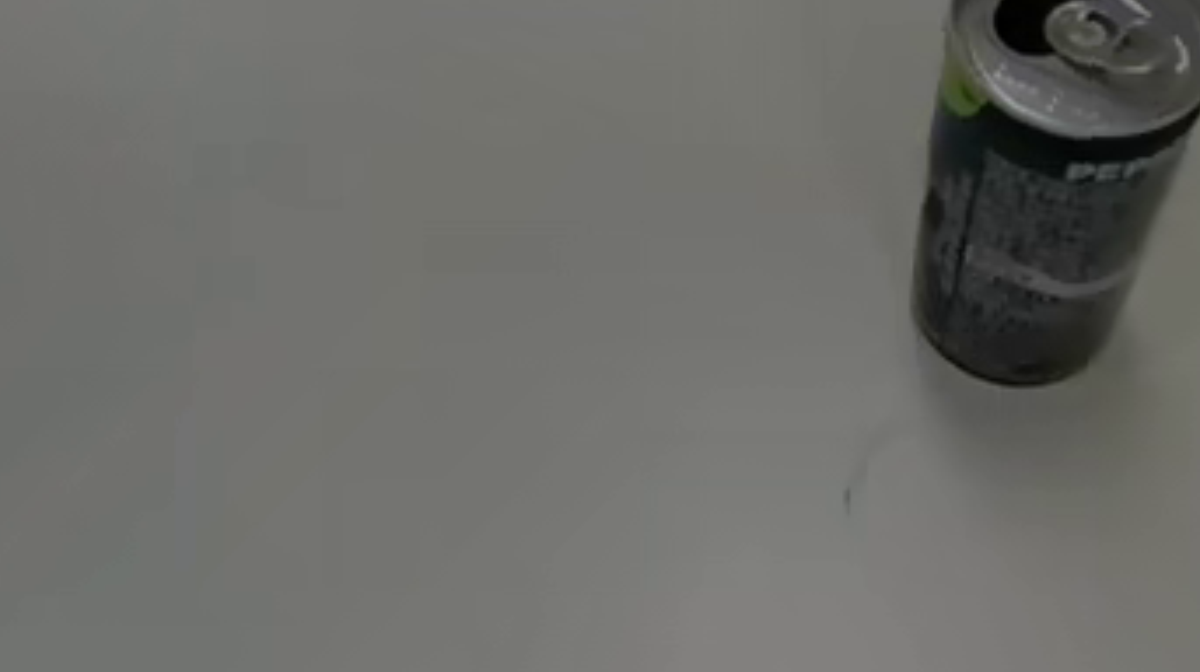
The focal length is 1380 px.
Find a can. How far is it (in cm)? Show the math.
Location: (1065, 92)
Edges: (940, 107), (1160, 198)
Span in pixels = √((1160 - 940)² + (198 - 107)²) = 238 px
True span ≈ 4.7 cm
Distance from the camera = focal length × true span / span in pixels = 1380 × 4.7 / 238 = 27.3 cm
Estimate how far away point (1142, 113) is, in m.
0.249
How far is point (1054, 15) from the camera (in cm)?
25.9
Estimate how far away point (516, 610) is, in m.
0.298
